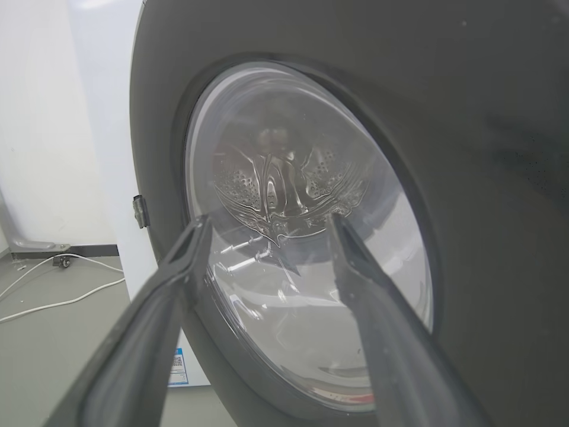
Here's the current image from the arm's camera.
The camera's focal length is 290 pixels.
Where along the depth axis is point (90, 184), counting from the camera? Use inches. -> 39.6 inches
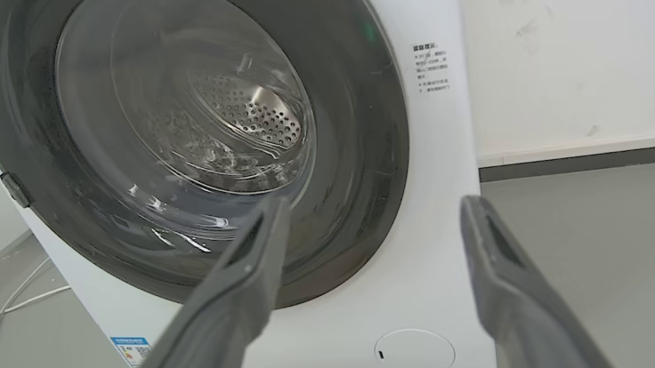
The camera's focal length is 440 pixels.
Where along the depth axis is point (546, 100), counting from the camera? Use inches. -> 38.2 inches
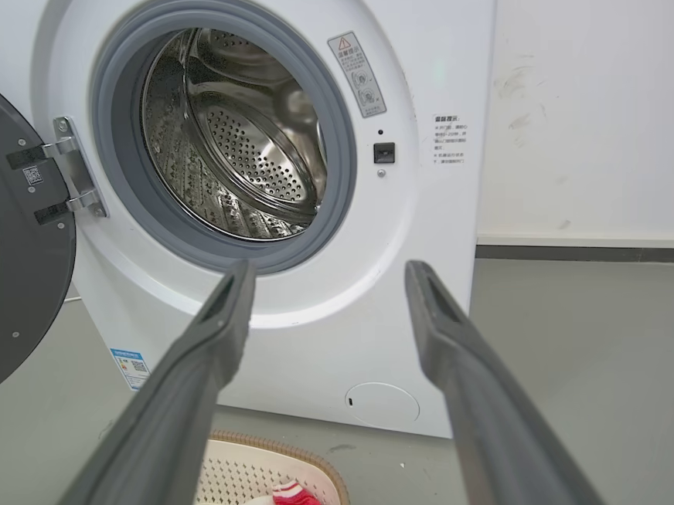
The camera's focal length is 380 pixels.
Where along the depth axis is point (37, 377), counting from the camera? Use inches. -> 33.5 inches
